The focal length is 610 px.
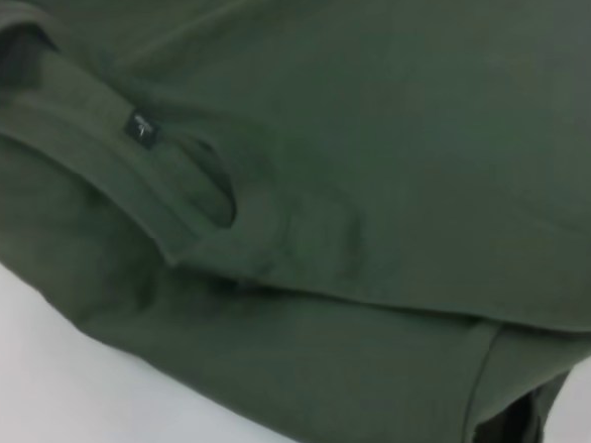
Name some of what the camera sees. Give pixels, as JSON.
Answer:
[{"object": "small dark neck label", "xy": [141, 129]}]

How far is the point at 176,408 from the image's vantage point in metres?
0.238

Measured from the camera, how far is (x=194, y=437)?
0.231 metres

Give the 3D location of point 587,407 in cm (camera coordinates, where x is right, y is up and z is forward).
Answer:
(11.1, -7.1, 23.4)

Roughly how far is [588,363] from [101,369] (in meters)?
0.194

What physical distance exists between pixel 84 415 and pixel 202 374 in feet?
0.161

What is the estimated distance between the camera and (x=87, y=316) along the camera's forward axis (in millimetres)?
249

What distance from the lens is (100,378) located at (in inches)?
9.68

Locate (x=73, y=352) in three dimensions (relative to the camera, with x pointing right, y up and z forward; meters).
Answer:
(-0.091, -0.054, 0.253)

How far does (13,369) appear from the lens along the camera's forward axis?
0.820 feet

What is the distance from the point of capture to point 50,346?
0.836 feet

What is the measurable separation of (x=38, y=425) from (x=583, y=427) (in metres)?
0.206

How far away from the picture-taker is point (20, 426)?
23.7 centimetres

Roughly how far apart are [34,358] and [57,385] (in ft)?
0.055

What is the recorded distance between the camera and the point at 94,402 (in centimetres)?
24.1
